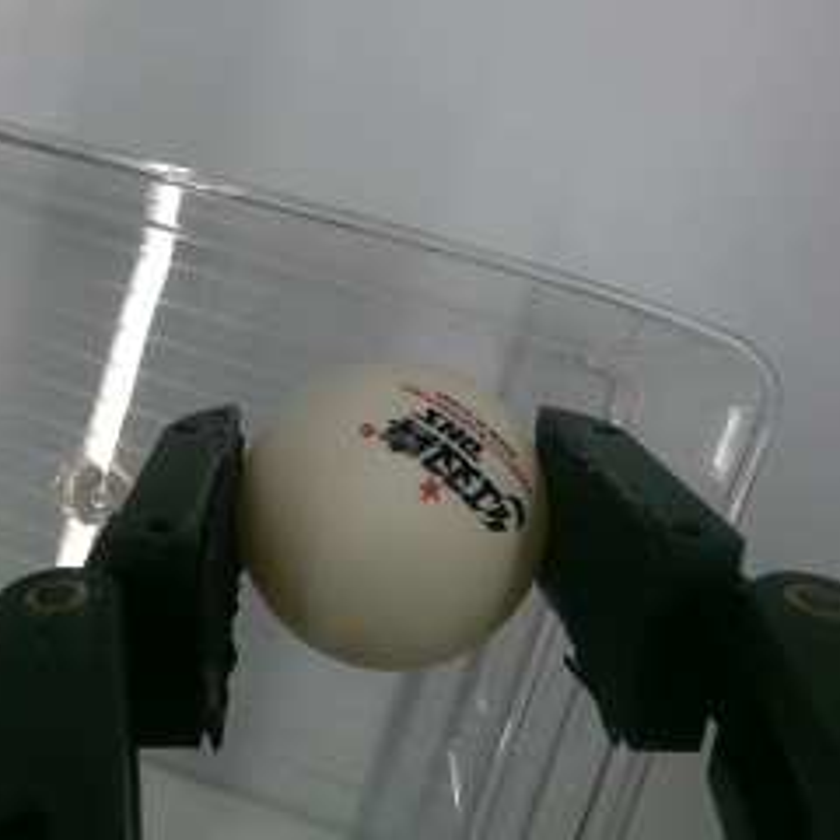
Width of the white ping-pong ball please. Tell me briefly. 3.3 cm or so.
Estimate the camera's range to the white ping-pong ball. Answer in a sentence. The depth is 7.2 cm.
